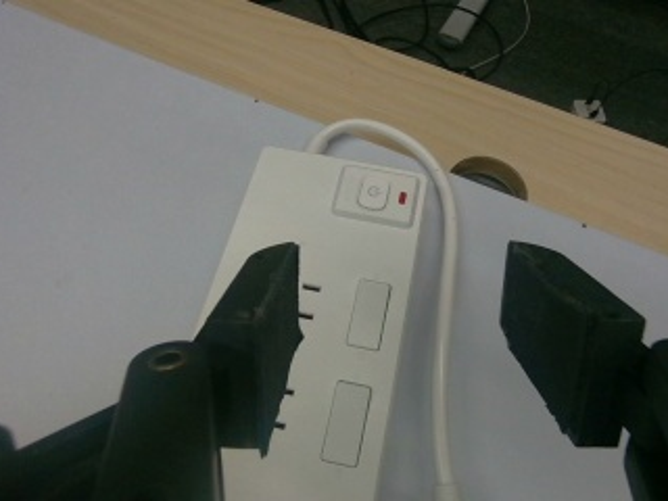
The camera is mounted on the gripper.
In camera coordinates, the switch at pixel 376,195 has a depth of 21.3 centimeters.
The surface at 633,117 appears at a camera distance of 108.0 centimeters.
The surface at 497,172 has a depth from the camera of 27.7 centimeters.
Seen from the camera, of the surface at 46,347 and the surface at 207,65 the further one is the surface at 207,65.
